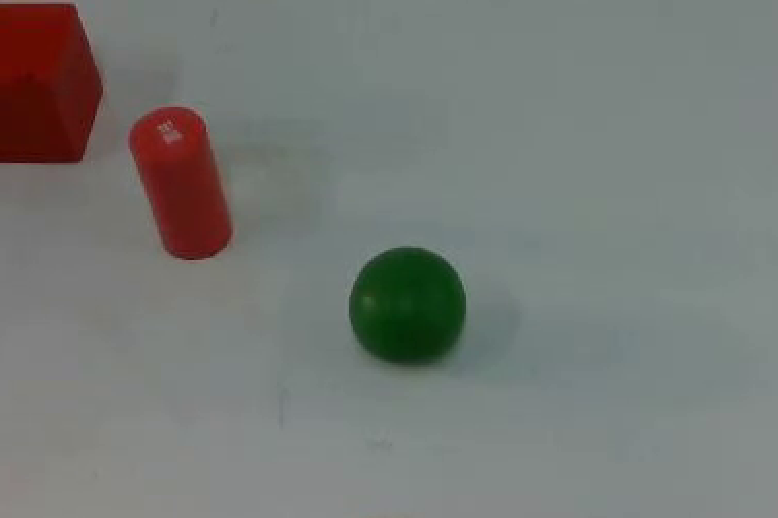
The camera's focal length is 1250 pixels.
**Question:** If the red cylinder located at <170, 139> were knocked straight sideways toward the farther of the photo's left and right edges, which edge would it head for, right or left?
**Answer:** right

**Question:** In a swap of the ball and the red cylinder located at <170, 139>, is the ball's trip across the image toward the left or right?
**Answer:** left

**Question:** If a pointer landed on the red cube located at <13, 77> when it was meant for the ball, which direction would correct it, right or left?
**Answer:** right

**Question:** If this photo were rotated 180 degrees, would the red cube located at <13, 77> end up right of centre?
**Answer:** yes

